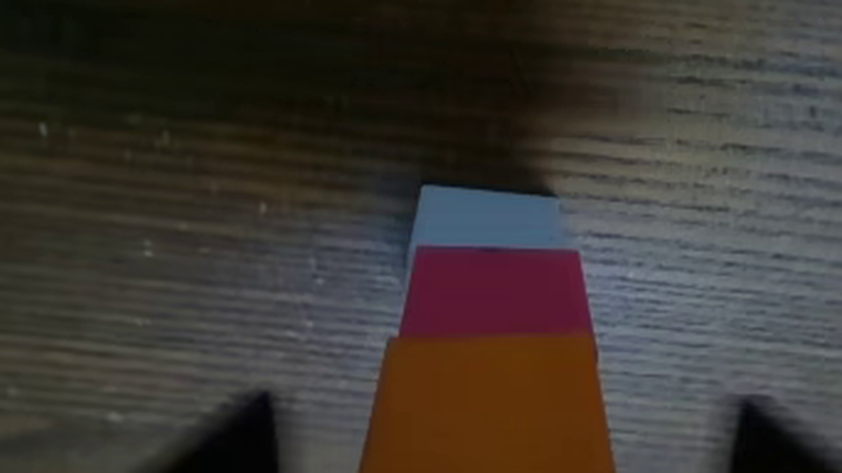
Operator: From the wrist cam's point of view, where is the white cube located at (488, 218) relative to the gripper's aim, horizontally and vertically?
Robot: left: 0.4 cm, up: 0.2 cm
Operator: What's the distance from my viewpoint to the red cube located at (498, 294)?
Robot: 10.6 cm
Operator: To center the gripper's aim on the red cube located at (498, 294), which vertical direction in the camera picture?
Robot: up
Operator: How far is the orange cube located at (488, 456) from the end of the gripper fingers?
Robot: 1.9 cm
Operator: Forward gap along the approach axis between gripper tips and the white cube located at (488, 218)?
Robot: 4.8 cm
